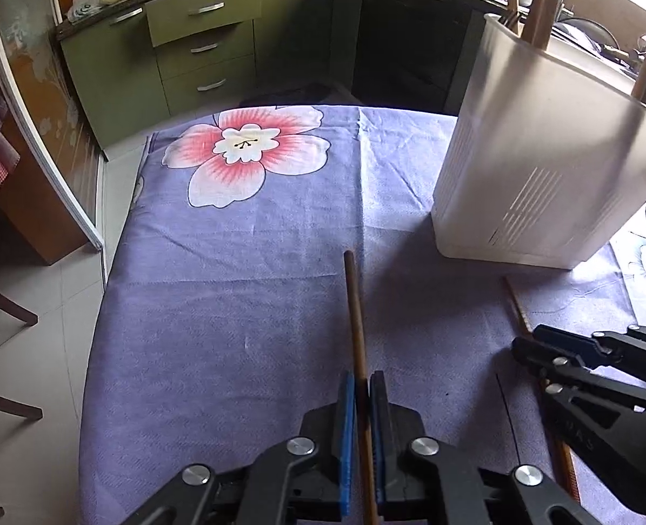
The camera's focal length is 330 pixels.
3D distance between point (142, 207) and point (401, 201) (meters)	0.219
point (516, 344) distance from lens (meters)	0.178
sensor-to-point (401, 201) distance (meters)	0.254
which nearer point (335, 68) or point (590, 472)	point (590, 472)
point (151, 400) camera depth (meters)	0.169
point (346, 229) to point (590, 472) dist (meters)	0.247
Distance (point (335, 68), point (151, 400)) (meters)	1.807
camera-to-point (142, 207) distance (meters)	0.259
